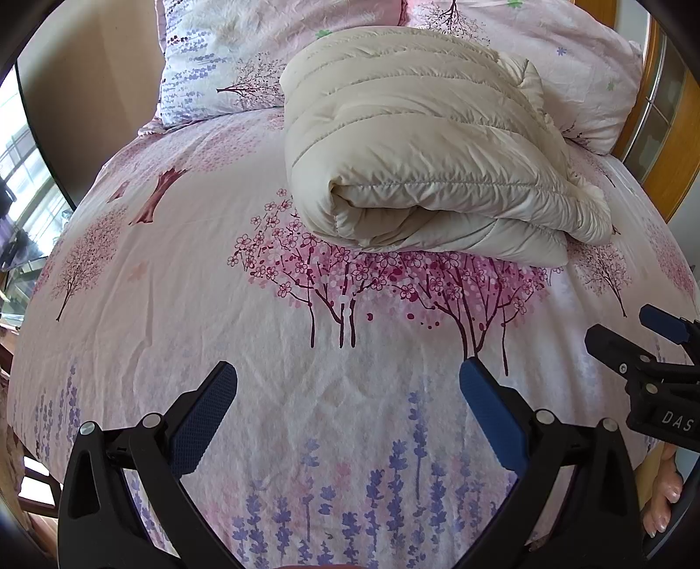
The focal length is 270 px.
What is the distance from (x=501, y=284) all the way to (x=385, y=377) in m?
0.11

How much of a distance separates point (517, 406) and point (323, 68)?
229mm

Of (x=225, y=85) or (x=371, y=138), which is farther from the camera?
(x=225, y=85)

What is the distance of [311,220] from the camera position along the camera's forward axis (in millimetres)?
129

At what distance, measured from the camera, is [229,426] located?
0.418 ft

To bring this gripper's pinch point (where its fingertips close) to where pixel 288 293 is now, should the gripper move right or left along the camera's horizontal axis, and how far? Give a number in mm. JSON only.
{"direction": "left", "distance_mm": 38}

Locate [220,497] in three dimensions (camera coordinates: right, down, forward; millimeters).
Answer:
(-73, 121, 106)

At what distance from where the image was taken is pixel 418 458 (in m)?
0.12

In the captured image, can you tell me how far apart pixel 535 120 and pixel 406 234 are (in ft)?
0.58

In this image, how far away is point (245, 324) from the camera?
6.26 inches

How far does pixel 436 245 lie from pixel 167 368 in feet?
0.64

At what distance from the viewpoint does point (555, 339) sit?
15.0 centimetres

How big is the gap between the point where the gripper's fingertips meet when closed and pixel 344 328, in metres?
0.03

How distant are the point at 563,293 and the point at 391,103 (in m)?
0.19

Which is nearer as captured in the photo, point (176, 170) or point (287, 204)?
point (287, 204)

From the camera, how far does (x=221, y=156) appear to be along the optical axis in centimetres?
25.7

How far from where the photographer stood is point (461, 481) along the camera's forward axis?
0.370 ft

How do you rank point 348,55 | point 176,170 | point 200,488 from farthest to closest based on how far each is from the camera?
1. point 176,170
2. point 348,55
3. point 200,488

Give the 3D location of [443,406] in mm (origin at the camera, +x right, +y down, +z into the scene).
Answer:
(54, 68, 136)

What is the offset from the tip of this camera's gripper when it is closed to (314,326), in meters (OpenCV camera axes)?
(-0.020, -0.010, 0.029)

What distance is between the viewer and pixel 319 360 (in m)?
0.15

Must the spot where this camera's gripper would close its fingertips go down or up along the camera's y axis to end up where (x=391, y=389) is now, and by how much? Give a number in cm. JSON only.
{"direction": "down", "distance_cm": 2.3}

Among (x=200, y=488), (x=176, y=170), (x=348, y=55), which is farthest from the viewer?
(x=176, y=170)

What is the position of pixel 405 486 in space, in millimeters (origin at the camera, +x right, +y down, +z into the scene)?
(31, 108, 114)

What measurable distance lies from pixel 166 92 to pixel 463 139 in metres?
0.45

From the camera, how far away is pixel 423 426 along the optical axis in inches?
5.15

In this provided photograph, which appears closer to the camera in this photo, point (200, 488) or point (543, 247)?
point (200, 488)
